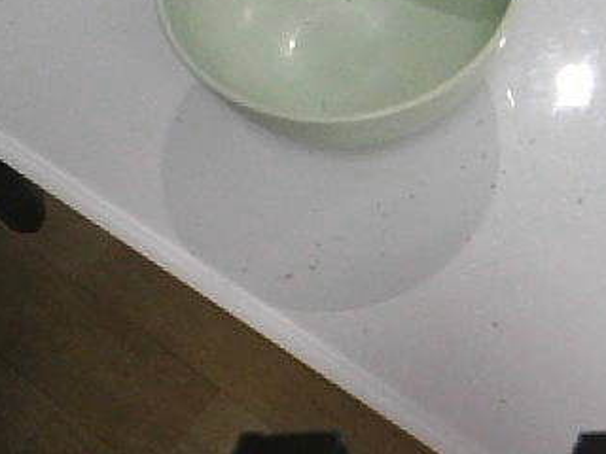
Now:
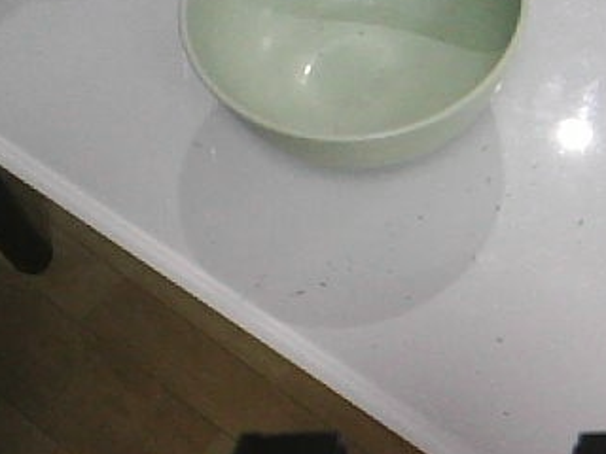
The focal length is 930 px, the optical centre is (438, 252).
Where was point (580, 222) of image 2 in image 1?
[578, 200]
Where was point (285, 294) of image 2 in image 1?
[273, 278]
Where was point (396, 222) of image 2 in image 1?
[388, 201]
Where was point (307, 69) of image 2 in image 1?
[292, 40]
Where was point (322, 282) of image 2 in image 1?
[312, 266]
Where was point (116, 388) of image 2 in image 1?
[113, 348]
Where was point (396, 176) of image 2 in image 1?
[387, 153]
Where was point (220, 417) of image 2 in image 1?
[218, 375]
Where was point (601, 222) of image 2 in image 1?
[600, 200]
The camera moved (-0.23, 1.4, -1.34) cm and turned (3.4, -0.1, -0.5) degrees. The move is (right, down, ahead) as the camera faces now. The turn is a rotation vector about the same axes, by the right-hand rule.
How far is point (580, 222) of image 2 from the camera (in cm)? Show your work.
In image 1: (578, 200)
Lens distortion: small
Corrected for the turn = (578, 200) rotated by (-3.4, 0.1, 0.5) degrees = (580, 256)
Parallax in y = 256 - 222 = 34 px
Pixels from centre = 256 - 252 = 4 px
Depth = (focal length * move down - pixels from centre * move ahead) / parallax = (930 * 1.4 - 4 * (-1.34)) / 34 = (1302 - (-5.36)) / 34 = 1307.36 / 34 = 38.5 cm
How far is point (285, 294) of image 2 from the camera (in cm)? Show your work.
In image 1: (273, 278)
Lens distortion: small
Corrected for the turn = (273, 278) rotated by (-3.4, 0.1, 0.5) degrees = (274, 332)
Parallax in y = 332 - 294 = 38 px
Pixels from centre = 332 - 252 = 80 px
Depth = (focal length * move down - pixels from centre * move ahead) / parallax = (930 * 1.4 - 80 * (-1.34)) / 38 = (1302 - (-107.2)) / 38 = 1409.2 / 38 = 37.1 cm
